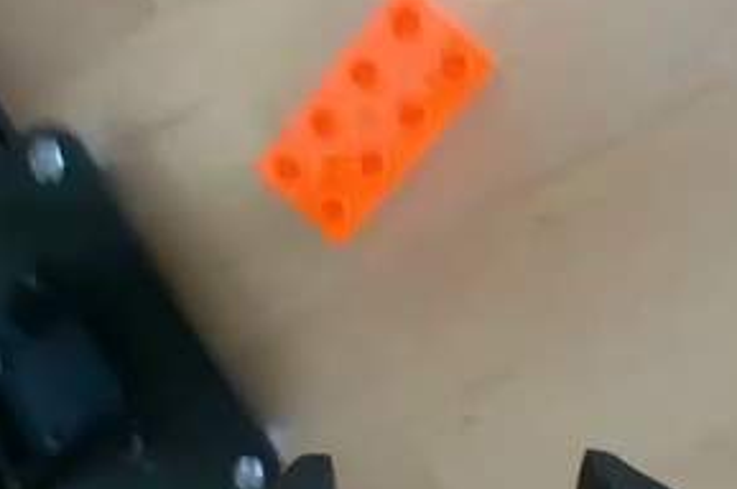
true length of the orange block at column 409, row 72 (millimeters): 63
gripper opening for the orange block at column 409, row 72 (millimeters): 33
